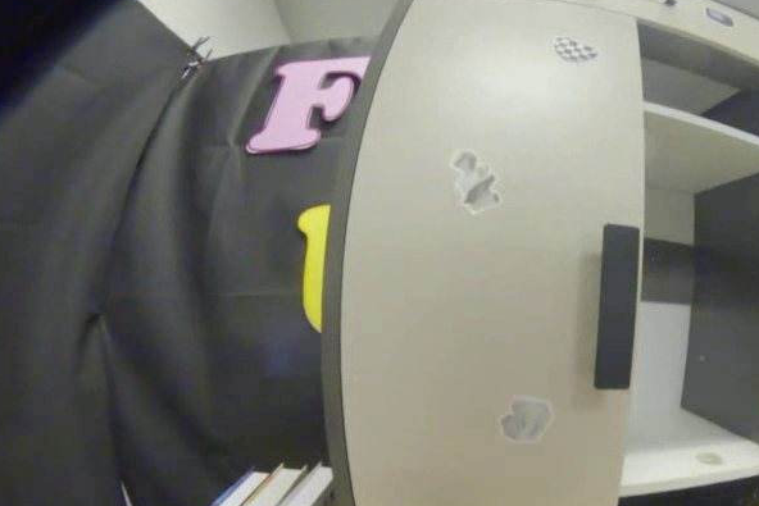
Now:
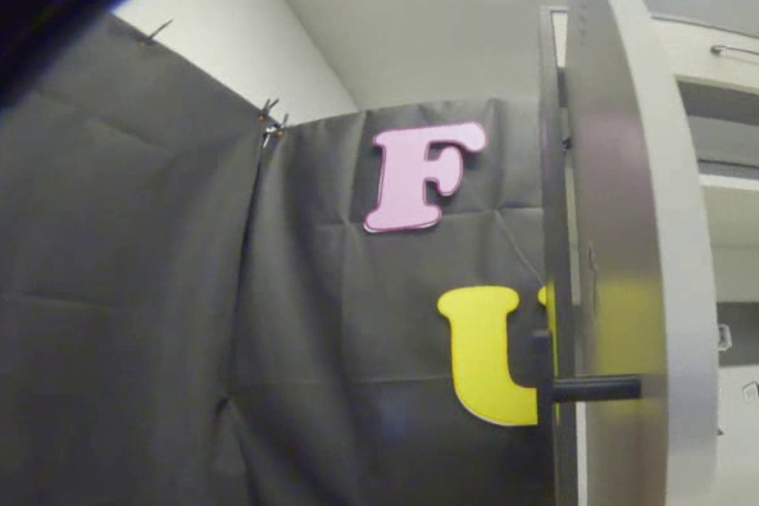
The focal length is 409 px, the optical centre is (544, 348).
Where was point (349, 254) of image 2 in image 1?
[227, 173]
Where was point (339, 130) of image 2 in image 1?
[250, 62]
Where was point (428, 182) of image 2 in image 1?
[315, 108]
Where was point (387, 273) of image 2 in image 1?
[258, 191]
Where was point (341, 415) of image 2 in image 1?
[197, 332]
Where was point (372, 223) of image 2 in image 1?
[254, 145]
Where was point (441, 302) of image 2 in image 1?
[301, 220]
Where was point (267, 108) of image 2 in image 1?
[196, 45]
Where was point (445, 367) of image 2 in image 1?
[296, 282]
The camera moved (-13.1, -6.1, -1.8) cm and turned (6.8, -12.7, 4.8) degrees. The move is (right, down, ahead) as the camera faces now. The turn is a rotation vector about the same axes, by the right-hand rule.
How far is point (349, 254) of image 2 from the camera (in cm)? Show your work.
In image 1: (227, 173)
Lens distortion: too large to triangulate
Depth ≈ 80.0 cm
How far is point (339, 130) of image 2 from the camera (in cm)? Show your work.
In image 1: (250, 62)
Lens distortion: too large to triangulate
Depth ≈ 82.9 cm
